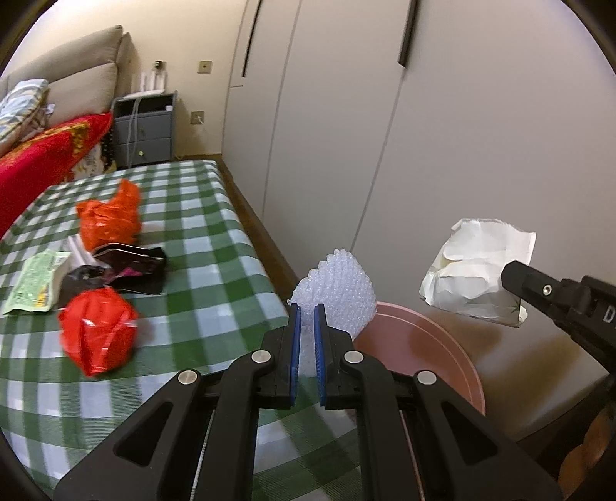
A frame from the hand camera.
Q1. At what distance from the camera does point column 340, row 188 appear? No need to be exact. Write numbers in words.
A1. Forty-three centimetres.

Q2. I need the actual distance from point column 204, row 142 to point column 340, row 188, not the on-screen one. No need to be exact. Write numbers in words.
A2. One hundred thirty centimetres.

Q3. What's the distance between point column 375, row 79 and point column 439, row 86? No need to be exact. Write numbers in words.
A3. Twelve centimetres.

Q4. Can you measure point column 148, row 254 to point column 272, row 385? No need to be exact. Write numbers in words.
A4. Twenty centimetres.

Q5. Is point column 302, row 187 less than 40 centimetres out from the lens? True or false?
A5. False.

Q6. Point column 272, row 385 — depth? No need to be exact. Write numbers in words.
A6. Seven centimetres.

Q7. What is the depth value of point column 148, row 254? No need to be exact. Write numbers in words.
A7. Twenty centimetres.

